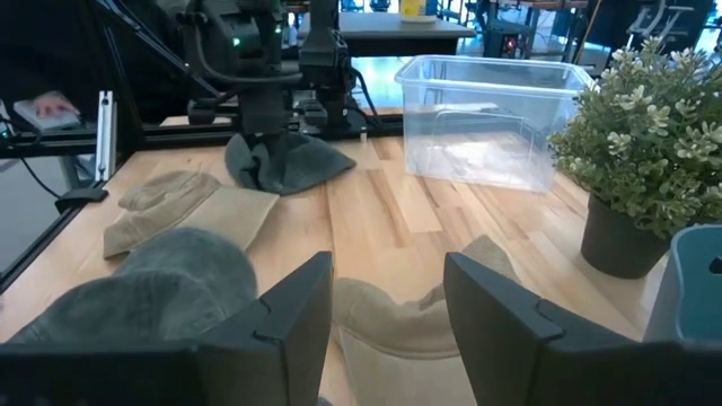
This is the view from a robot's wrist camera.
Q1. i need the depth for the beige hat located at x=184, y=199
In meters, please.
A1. Approximately 0.454 m

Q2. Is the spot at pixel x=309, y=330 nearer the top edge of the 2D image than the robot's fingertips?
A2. No

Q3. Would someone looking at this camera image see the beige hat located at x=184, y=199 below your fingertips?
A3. No

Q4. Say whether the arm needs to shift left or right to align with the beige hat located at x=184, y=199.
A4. Left

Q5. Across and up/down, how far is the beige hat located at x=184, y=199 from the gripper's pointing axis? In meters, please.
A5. Left: 0.231 m and down: 0.097 m

